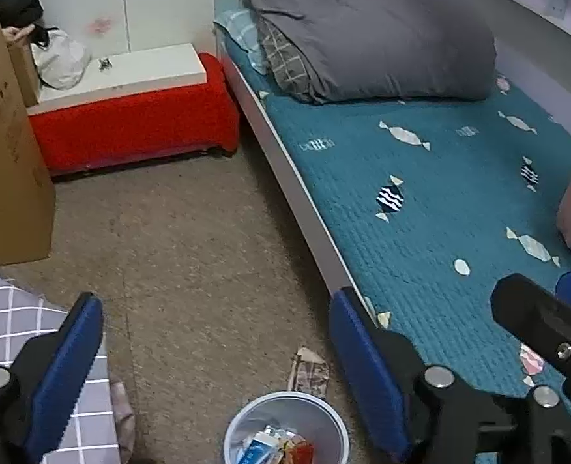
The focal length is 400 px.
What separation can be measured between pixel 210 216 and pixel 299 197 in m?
0.494

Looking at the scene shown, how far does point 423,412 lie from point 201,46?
1740 mm

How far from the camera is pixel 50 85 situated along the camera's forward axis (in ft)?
3.983

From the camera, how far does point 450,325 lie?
0.721 metres

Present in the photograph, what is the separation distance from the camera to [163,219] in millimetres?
1380

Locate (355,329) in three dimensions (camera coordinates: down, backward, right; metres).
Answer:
(0.025, -0.101, 0.019)

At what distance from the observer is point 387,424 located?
7.8 centimetres

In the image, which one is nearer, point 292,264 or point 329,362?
point 329,362

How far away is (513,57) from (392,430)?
1.893 m

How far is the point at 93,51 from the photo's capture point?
1.387 m

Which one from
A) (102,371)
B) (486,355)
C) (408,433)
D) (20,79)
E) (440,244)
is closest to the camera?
(408,433)

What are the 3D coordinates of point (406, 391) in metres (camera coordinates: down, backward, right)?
(0.035, -0.081, 0.028)

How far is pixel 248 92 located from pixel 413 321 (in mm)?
925

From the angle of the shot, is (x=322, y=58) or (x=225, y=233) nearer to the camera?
(x=322, y=58)

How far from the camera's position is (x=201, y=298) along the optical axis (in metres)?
1.191

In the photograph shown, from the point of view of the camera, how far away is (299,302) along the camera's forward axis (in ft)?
4.000

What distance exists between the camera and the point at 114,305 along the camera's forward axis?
3.723 ft
